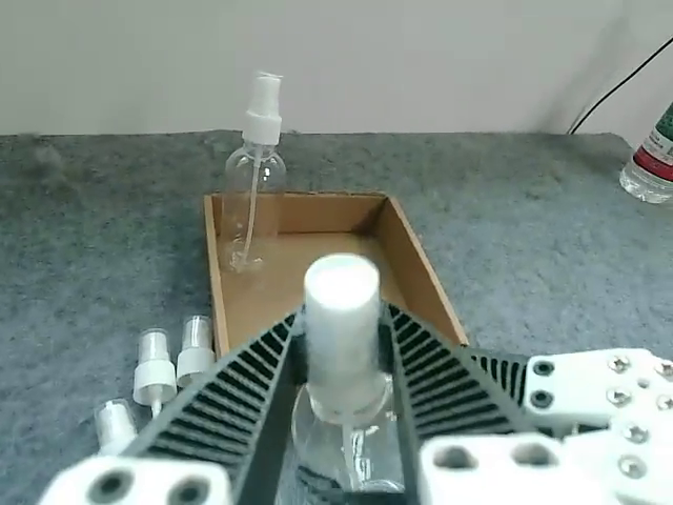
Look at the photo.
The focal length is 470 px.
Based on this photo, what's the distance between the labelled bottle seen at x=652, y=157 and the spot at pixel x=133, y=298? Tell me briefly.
roughly 25.7 inches
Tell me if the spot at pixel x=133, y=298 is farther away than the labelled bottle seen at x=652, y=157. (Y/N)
N
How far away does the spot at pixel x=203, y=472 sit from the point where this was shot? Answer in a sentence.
The spot at pixel x=203, y=472 sits about 2.9 inches away.
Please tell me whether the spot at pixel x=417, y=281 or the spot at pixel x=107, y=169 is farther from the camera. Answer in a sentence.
It would be the spot at pixel x=107, y=169.
